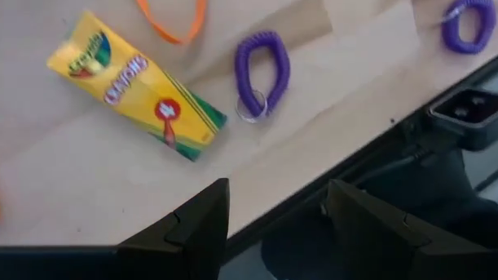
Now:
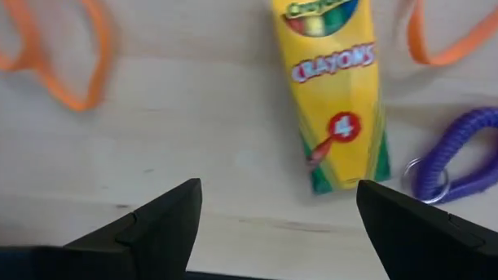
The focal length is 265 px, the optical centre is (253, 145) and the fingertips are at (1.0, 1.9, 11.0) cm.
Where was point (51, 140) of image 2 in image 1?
out of view
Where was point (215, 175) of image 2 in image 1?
[125, 199]
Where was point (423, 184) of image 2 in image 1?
[252, 107]
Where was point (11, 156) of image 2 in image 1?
out of view
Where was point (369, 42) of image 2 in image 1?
[134, 55]
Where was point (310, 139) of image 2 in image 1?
[156, 131]
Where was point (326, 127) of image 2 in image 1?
[157, 117]
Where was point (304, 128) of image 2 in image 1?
[146, 127]
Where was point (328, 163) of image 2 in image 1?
[181, 137]
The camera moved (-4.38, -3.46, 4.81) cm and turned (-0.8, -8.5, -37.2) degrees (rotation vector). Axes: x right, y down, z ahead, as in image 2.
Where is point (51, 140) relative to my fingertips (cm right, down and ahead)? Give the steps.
In image 1: out of view, so can't triangulate
Estimated depth ≈ 14.7 cm
Right of the camera ≈ -11.4 cm
Down from the camera ≈ -0.3 cm
Offset = (right, down, depth) - fingertips = (-11.4, -0.3, 14.7) - (1.0, 1.9, 11.0) = (-12.4, -2.2, 3.7) cm
Is that point where the fingertips would close? no
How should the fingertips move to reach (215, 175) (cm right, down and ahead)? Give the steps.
In image 1: (125, 199)
Lens distortion: small
Without the rotation = (125, 199) rotated by (0.8, 8.5, 37.2) degrees = (163, 121)
Parallax in y = 121 - 175 = -54 px
Pixels from centre = 121 - 145 = -24 px
Depth = (focal length · move down - pixels from centre · move ahead) / parallax = (265 · (-3.46) - (-24) · 4.81) / (-54) = (-916.9 - (-115.44)) / (-54) = -801.46 / (-54) = 14.8 cm
Right of the camera = (x - centre x) · depth / focal length = (215 - 253) · 14.8 / 265 = -2.1 cm
Down from the camera = (y - centre y) · depth / focal length = (175 - 145) · 14.8 / 265 = 1.7 cm
Offset = (right, down, depth) - fingertips = (-2.1, 1.7, 14.8) - (1.0, 1.9, 11.0) = (-3.1, -0.2, 3.8) cm
Is that point where the fingertips would close? no
